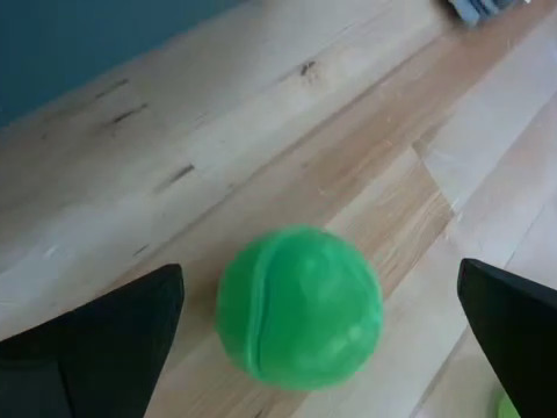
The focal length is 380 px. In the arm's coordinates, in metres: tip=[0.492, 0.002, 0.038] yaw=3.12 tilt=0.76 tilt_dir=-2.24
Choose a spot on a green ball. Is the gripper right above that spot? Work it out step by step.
Green ball: pixel (299, 304)
Where the gripper would land: (315, 278)
Error right in the picture ~ -0.005 m
Error up in the picture ~ -0.008 m
Picture right, in the arm's axes = (cos(yaw), sin(yaw)) = (cos(3.12), sin(3.12)) = (-1.000, 0.022)
Picture up, in the arm's axes = (-sin(yaw), cos(yaw)) = (-0.022, -1.000)
Move = error right * picture right + error up * picture up = -0.005 * (-1.000, 0.022) + (-0.008) * (-0.022, -1.000) = (0.005, 0.008) m
Target = tip + move = (0.492, 0.002) + (0.005, 0.008) = (0.497, 0.010) m
Length of the move = sqrt(0.005**2 + 0.008**2) = 0.009 m
Lined up (within 0.02 m)? 0.009 < 0.02, so yes
